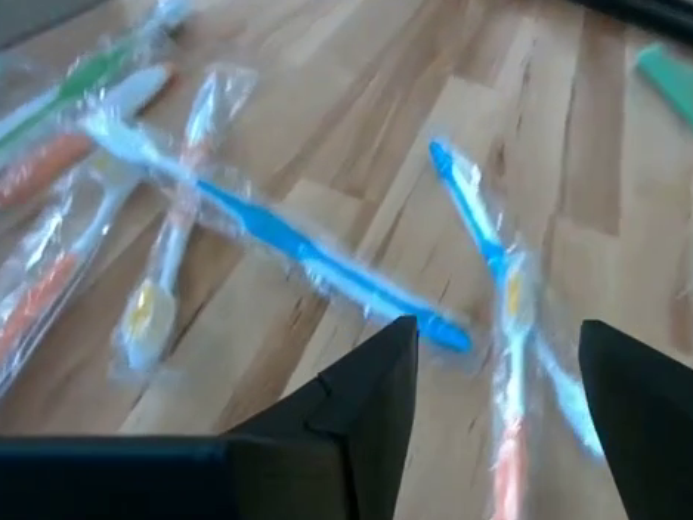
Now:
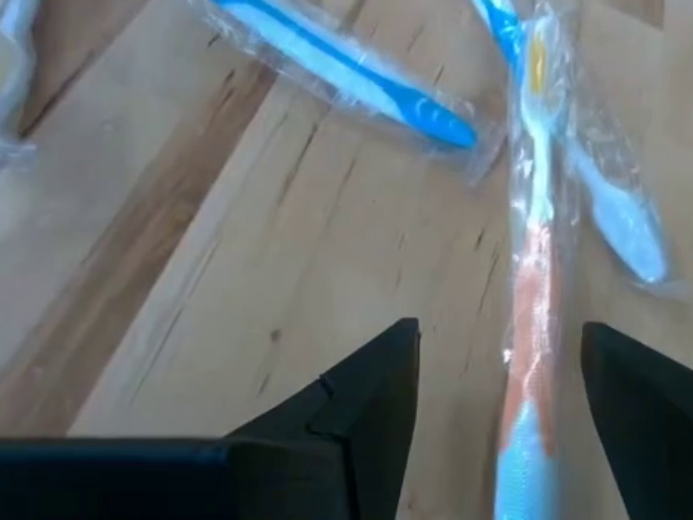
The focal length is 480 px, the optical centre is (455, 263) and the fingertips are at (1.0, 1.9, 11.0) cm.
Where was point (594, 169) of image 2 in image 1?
[557, 367]
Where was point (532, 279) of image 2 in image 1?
[507, 462]
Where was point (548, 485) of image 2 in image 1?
out of view
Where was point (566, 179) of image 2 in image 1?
[535, 378]
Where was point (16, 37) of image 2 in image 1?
[170, 291]
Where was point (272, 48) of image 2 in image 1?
[325, 284]
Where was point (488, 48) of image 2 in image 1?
[480, 267]
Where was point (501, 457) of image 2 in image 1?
out of view
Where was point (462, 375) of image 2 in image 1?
out of view
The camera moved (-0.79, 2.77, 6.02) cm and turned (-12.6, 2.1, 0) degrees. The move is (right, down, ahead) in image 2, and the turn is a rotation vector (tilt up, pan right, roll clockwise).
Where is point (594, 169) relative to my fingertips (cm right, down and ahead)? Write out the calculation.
In image 1: (557, 367)
Lens distortion: small
Without the rotation = (557, 367) rotated by (12.6, -2.1, 0) degrees = (537, 260)
Shift in y = 260 - 169 = 91 px
Pixels from centre = 260 - 263 = -3 px
Depth = (focal length × move down - pixels from centre × move ahead) / shift = (480 × 2.77 - (-3) × 6.02) / 91 = (1329.6 - (-18.06)) / 91 = 1347.66 / 91 = 14.8 cm
Right of the camera = (x - centre x) × depth / focal length = (594 - 455) × 14.8 / 480 = 4.3 cm
Down from the camera = (y - centre y) × depth / focal length = (169 - 263) × 14.8 / 480 = -2.9 cm
From the fingertips = (right, down, depth) - fingertips = (4.3, -2.9, 14.8) - (1.0, 1.9, 11.0) = (3.3, -4.8, 3.8) cm
Between the fingers? no
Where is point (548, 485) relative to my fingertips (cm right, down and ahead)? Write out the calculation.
In image 1: out of view, so can't triangulate
Depth by eye ≈ 11.1 cm
Right of the camera = (x - centre x) × depth / focal length = (548 - 455) × 11.1 / 480 = 2.2 cm
Down from the camera = (y - centre y) × depth / focal length = (485 - 263) × 11.1 / 480 = 5.1 cm
From the fingertips = (right, down, depth) - fingertips = (2.2, 5.1, 11.1) - (1.0, 1.9, 11.0) = (1.2, 3.2, 0.1) cm
Between the fingers? no
